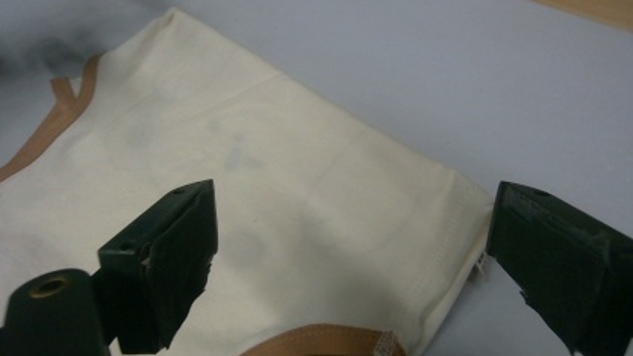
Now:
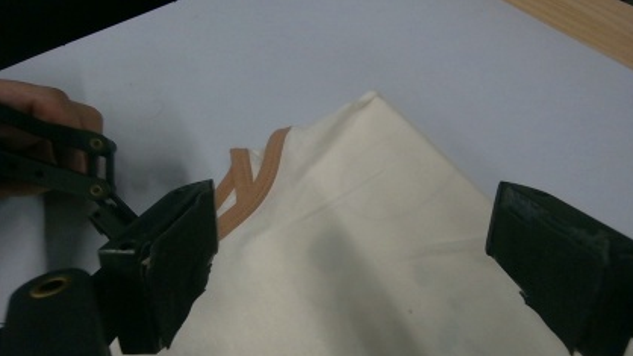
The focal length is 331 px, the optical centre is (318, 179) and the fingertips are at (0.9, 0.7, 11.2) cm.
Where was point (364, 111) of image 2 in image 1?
[171, 26]
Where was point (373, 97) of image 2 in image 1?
[175, 12]
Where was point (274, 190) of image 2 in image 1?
[94, 102]
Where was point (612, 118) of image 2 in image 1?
out of view
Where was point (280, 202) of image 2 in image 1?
[100, 110]
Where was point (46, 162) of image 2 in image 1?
out of view
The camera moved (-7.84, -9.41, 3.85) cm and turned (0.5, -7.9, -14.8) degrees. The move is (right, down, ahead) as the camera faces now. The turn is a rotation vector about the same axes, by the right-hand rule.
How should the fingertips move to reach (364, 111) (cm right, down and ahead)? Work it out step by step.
In image 1: (171, 26)
Lens distortion: small
With the camera's turn undone = (171, 26) rotated by (-0.5, 7.9, 14.8) degrees = (263, 10)
Parallax in x = 263 - 364 = -101 px
Pixels from centre = 263 - 318 = -55 px
Depth = (focal length * move right - pixels from centre * move ahead) / parallax = (331 * (-7.84) - (-55) * 3.85) / (-101) = (-2595.04 - (-211.75)) / (-101) = -2383.29 / (-101) = 23.6 cm
Right of the camera = (x - centre x) * depth / focal length = (364 - 318) * 23.6 / 331 = 3.3 cm
Down from the camera = (y - centre y) * depth / focal length = (111 - 179) * 23.6 / 331 = -4.8 cm
From the fingertips = (right, down, depth) - fingertips = (3.3, -4.8, 23.6) - (0.9, 0.7, 11.2) = (2.4, -5.5, 12.4) cm
Would the fingertips close on that exact spot? no
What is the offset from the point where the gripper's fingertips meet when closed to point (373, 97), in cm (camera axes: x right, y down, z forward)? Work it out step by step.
In image 1: (175, 12)
Lens distortion: small
With the camera's turn undone = (175, 12) rotated by (-0.5, 7.9, 14.8) degrees = (270, -2)
Parallax in x = 270 - 373 = -103 px
Pixels from centre = 270 - 318 = -48 px
Depth = (focal length * move right - pixels from centre * move ahead) / parallax = (331 * (-7.84) - (-48) * 3.85) / (-103) = (-2595.04 - (-184.8)) / (-103) = -2410.24 / (-103) = 23.4 cm
Right of the camera = (x - centre x) * depth / focal length = (373 - 318) * 23.4 / 331 = 3.9 cm
Down from the camera = (y - centre y) * depth / focal length = (97 - 179) * 23.4 / 331 = -5.8 cm
From the fingertips = (right, down, depth) - fingertips = (3.9, -5.8, 23.4) - (0.9, 0.7, 11.2) = (3.0, -6.5, 12.2) cm
Would the fingertips close on that exact spot? no
